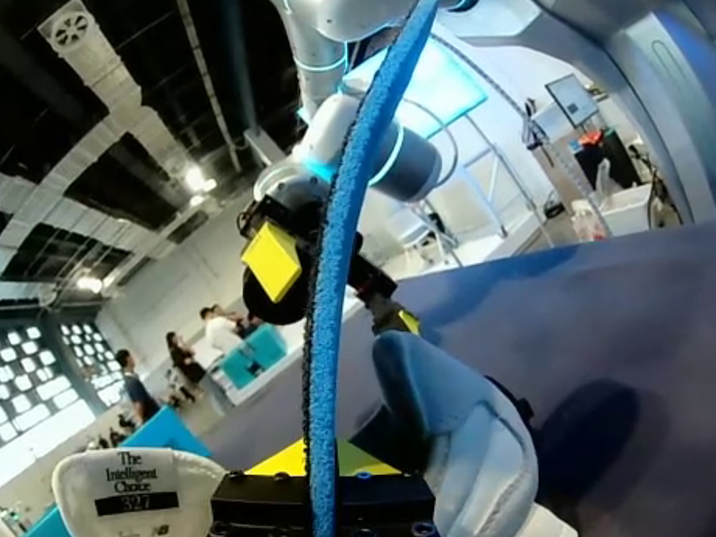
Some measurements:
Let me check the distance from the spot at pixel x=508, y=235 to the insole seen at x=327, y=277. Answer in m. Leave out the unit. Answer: 3.12
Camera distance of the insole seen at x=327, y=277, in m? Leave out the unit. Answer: 0.07
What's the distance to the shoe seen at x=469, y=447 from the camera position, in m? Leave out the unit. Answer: 0.09
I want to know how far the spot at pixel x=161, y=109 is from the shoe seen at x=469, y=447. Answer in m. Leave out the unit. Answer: 5.96
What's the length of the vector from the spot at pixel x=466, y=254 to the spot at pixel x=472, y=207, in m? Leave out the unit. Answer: 0.60
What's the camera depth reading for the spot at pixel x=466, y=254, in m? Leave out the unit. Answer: 3.25
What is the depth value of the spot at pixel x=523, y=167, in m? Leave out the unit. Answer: 2.95
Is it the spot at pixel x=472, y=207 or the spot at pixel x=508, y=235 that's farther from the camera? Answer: spot at pixel x=472, y=207
